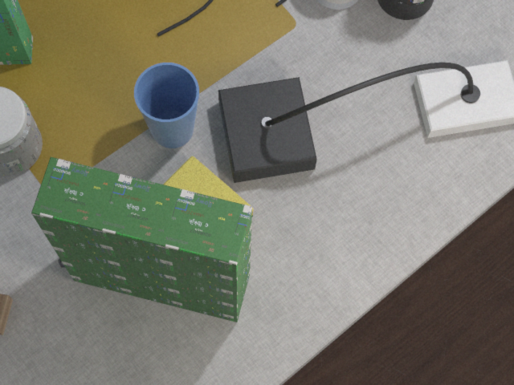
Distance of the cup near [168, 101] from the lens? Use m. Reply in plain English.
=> In this image, the depth of the cup near [168, 101] is roughly 1.28 meters.
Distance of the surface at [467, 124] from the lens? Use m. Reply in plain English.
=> In this image, the depth of the surface at [467, 124] is roughly 1.28 meters.
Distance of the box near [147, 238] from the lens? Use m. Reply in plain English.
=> In this image, the depth of the box near [147, 238] is roughly 0.98 meters.
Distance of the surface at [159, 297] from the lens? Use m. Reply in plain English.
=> In this image, the depth of the surface at [159, 297] is roughly 1.21 meters.
